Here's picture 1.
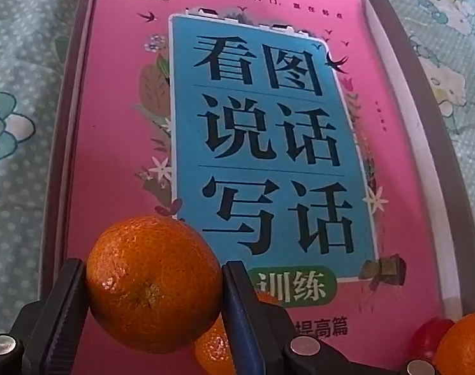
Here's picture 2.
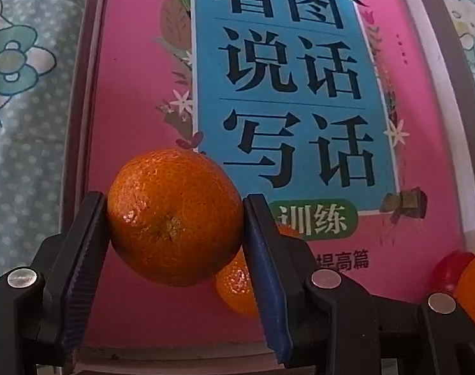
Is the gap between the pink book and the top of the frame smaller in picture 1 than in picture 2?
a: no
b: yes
a
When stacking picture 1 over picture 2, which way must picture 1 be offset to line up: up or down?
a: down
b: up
b
